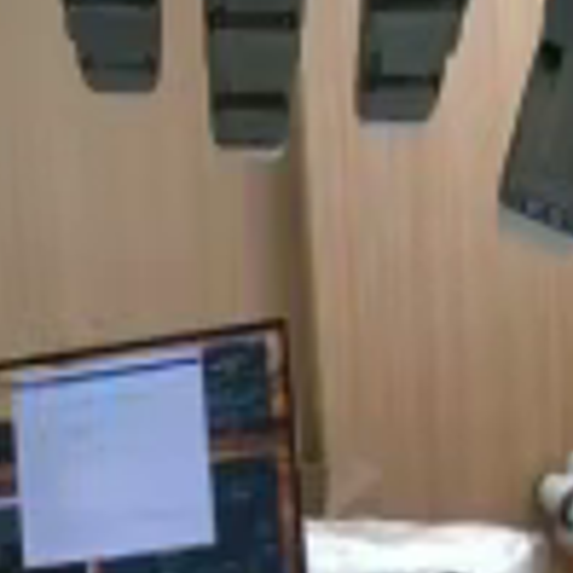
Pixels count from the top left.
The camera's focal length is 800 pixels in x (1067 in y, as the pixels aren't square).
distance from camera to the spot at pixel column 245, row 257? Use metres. 2.79 m
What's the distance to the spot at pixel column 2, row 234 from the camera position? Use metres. 2.65 m
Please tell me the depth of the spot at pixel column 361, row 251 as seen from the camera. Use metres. 2.58 m
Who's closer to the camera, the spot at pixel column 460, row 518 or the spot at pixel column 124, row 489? the spot at pixel column 124, row 489
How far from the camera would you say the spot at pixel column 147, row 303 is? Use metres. 2.73 m
